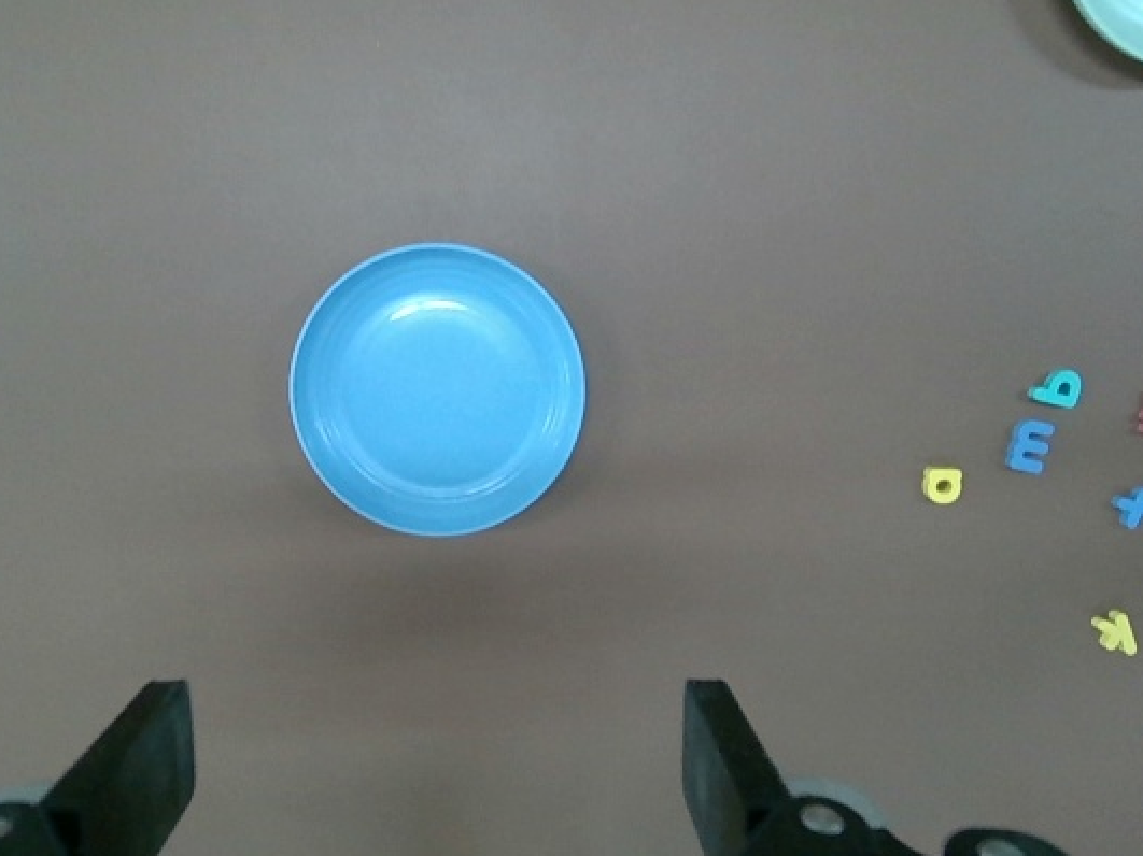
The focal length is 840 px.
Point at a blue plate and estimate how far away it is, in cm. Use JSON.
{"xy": [435, 368], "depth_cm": 57.5}
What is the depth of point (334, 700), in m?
0.608
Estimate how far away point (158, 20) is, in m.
0.549
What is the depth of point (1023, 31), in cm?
55.6
